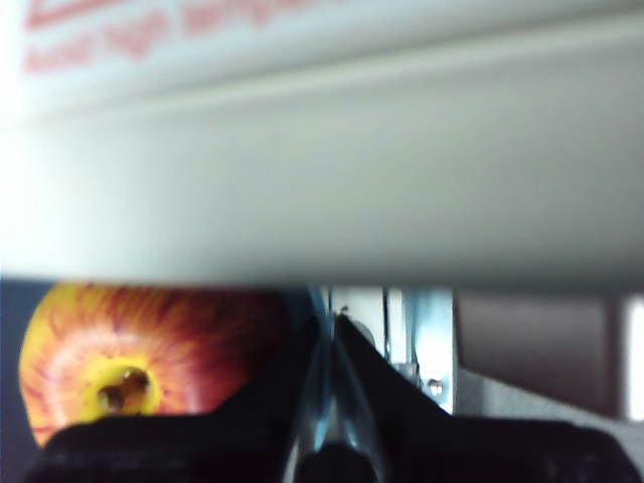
**Which one is more in the foreground, the surface at (514, 257) or the surface at (276, 433)?
A) the surface at (276, 433)
B) the surface at (514, 257)**
A) the surface at (276, 433)

**The surface at (63, 395) — depth?
A) 12.4 cm
B) 22.3 cm
C) 3.9 cm
D) 6.9 cm**
A) 12.4 cm

**How far from the camera would you say the surface at (314, 140) is?
A) 14.4 cm
B) 7.1 cm
C) 10.1 cm
D) 20.6 cm**
A) 14.4 cm

**What depth does the camera see the surface at (158, 274) at?
A) 7.0 cm
B) 14.5 cm
C) 3.4 cm**
B) 14.5 cm

